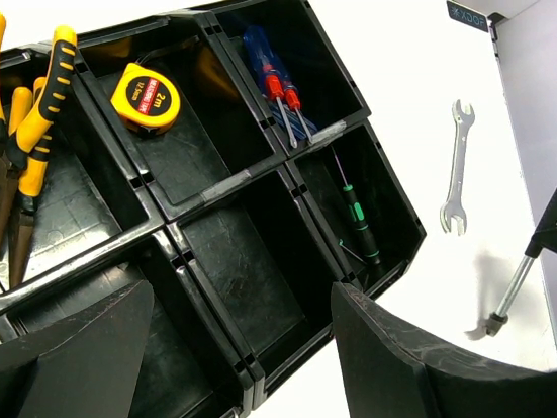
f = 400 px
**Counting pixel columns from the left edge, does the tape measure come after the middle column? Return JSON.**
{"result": "no"}

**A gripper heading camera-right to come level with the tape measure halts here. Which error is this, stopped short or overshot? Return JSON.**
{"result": "overshot"}

